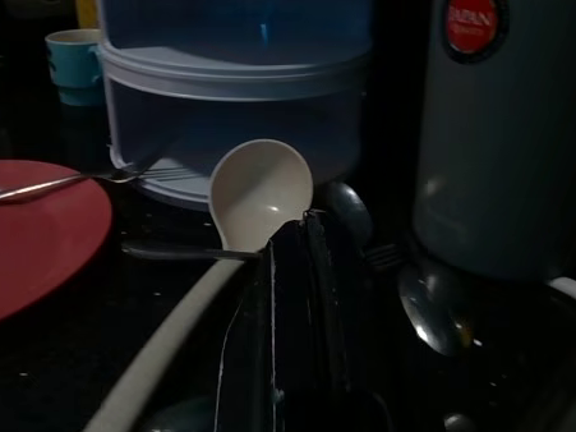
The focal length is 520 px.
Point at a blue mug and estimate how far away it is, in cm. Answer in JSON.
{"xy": [75, 70], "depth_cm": 59.0}
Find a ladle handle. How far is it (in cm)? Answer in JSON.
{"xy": [127, 390], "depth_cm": 22.7}
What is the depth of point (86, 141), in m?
0.530
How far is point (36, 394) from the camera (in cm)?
25.9
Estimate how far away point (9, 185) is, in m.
0.422
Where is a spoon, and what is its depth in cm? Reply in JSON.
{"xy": [262, 179], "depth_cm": 32.1}
